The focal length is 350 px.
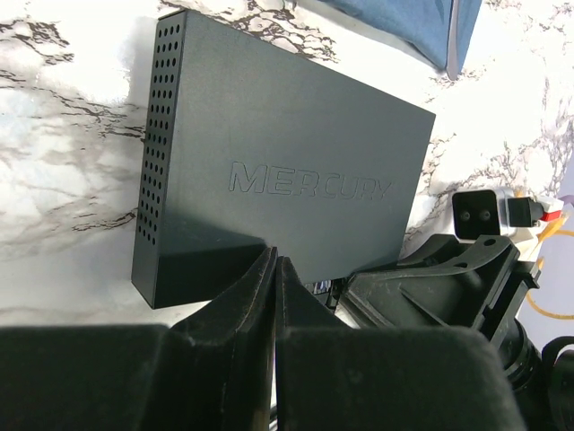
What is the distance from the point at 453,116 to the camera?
27.3 centimetres

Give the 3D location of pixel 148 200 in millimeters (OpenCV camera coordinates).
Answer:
(-50, -7, 125)

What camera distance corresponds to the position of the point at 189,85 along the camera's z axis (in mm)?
110

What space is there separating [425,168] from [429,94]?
54 mm

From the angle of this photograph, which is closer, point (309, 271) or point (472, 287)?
point (309, 271)

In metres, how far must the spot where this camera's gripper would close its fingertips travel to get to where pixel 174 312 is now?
0.05

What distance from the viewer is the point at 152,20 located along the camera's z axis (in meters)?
0.12

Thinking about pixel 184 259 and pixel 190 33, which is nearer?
pixel 190 33

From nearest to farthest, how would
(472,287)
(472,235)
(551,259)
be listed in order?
(472,287) → (472,235) → (551,259)

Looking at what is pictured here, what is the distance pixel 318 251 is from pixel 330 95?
0.07 m

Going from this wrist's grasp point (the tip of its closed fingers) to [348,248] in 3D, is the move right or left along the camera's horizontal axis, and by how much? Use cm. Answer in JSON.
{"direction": "right", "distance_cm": 3.8}

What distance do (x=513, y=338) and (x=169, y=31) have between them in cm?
27.0

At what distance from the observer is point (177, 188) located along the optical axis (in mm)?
117

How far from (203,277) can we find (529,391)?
10.00 inches

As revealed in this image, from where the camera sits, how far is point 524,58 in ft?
1.08

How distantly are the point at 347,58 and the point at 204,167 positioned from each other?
11.0cm

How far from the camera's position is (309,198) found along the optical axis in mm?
158

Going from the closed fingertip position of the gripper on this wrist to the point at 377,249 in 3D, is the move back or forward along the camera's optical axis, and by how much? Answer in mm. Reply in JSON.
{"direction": "forward", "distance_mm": 57}

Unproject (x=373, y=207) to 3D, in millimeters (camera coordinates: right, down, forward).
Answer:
(46, -7, 192)

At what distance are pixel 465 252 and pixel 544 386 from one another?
116 mm

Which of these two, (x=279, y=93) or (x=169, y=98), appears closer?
(x=169, y=98)

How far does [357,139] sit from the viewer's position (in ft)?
0.55

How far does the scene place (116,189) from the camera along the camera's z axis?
0.423 feet

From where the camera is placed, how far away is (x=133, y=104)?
0.409 ft

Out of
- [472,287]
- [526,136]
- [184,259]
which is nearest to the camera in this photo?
[184,259]

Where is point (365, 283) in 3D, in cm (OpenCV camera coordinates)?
(4.2, 3.5, 19.4)

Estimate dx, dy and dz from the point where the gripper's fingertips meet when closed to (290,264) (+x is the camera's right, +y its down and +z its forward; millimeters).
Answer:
(7, -2, -20)
